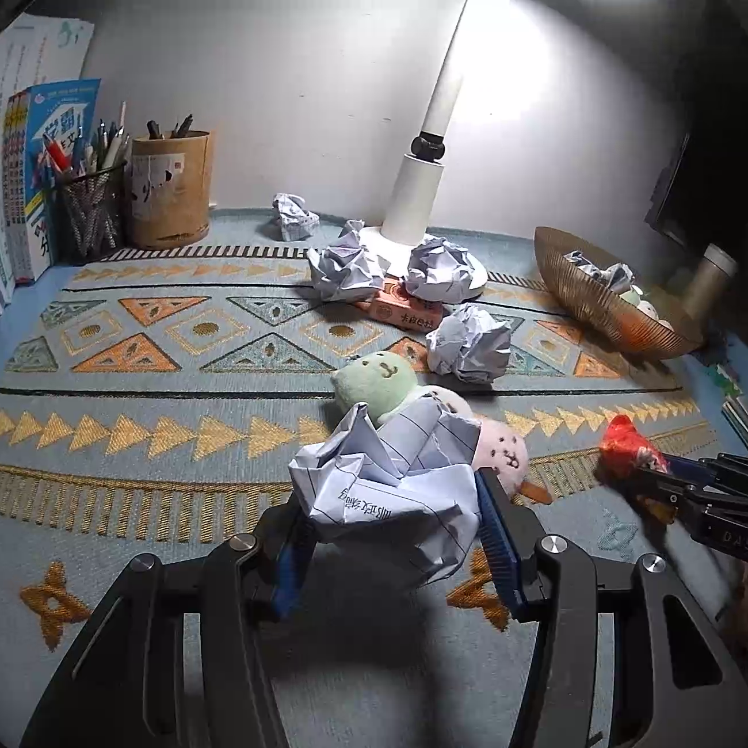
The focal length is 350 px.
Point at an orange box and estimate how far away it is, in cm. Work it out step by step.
Pixel: (395, 307)
Edge pixels: (393, 325), (405, 290)
Apparent span = √((405 − 393)² + (325 − 290)²) = 37 px
True span ≈ 3.0 cm
Depth = focal length × true span ÷ apparent span = 350 × 3.0 ÷ 37 = 28.4 cm
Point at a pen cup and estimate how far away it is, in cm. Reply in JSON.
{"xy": [171, 172], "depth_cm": 24.3}
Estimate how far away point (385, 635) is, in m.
0.116
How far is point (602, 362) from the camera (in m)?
0.335
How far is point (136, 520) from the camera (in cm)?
11.9
